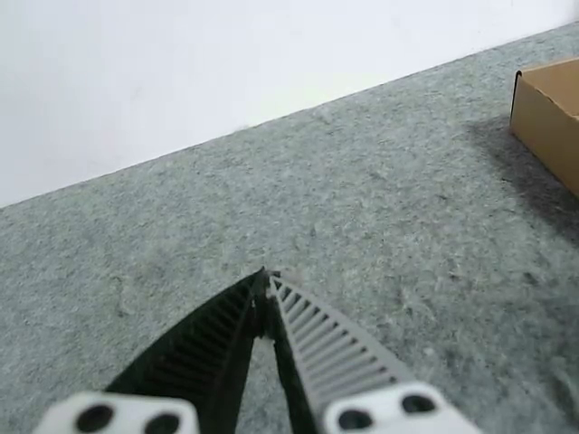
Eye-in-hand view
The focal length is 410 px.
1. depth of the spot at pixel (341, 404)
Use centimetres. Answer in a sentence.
Along the camera's viewing axis, the spot at pixel (341, 404) is 7.1 cm out.
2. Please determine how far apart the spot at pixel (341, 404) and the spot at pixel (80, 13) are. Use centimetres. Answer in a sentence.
The 3D distance between the spot at pixel (341, 404) and the spot at pixel (80, 13) comes to 40.5 cm.
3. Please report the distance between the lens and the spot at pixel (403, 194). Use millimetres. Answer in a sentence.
The estimated depth of the spot at pixel (403, 194) from the camera is 308 mm.
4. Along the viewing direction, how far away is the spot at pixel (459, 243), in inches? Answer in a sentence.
The depth of the spot at pixel (459, 243) is 10.2 in.
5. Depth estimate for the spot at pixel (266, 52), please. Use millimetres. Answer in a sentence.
The range from the camera to the spot at pixel (266, 52) is 415 mm.
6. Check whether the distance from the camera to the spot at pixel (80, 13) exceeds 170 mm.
Yes.
